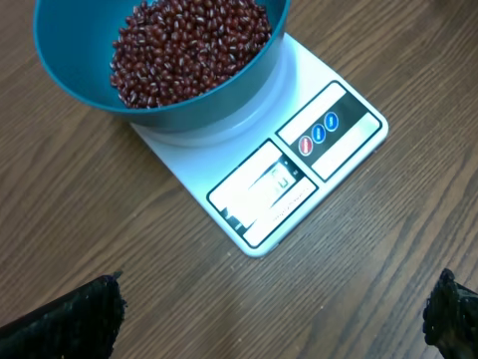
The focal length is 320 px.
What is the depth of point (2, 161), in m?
0.296
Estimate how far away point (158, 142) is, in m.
0.256
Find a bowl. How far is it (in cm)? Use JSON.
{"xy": [77, 24], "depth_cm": 22.9}
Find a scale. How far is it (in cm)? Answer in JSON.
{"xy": [263, 164], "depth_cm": 25.0}
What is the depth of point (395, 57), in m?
0.289
